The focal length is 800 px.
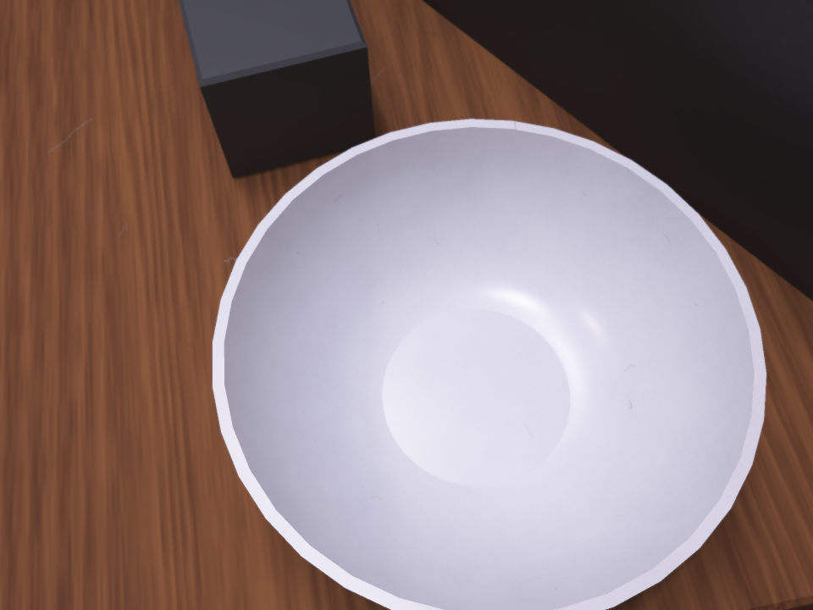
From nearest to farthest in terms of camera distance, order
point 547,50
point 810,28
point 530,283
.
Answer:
point 810,28 < point 530,283 < point 547,50

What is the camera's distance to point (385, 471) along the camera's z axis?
0.773ft

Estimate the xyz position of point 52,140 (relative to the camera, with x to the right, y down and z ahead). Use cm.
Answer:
(-13.2, -6.1, 29.9)

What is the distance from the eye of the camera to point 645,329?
24.0cm

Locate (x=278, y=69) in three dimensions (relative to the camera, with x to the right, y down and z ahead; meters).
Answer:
(-0.040, -0.073, 0.248)

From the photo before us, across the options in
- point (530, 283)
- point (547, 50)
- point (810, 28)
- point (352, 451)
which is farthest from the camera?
point (547, 50)

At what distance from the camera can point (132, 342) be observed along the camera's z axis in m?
0.261

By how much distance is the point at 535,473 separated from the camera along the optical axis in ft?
0.772

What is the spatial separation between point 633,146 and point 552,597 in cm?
16.3

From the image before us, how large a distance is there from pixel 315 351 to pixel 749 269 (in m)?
0.147

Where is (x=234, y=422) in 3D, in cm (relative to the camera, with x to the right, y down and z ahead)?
(-4.3, 2.9, 20.1)

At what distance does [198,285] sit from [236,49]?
0.078 meters

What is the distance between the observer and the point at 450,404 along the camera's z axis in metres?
0.245

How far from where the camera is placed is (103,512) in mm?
237

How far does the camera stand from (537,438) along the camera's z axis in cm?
24.0

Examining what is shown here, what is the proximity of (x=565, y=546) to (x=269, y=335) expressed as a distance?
99mm

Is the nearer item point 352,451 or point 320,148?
point 352,451

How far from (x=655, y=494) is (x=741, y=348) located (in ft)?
0.146

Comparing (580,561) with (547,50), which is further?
(547,50)

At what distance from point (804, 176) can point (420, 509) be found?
0.147m

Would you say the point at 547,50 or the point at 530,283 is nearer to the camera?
the point at 530,283

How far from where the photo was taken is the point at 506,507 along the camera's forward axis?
23.0 centimetres

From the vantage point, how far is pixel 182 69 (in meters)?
0.313
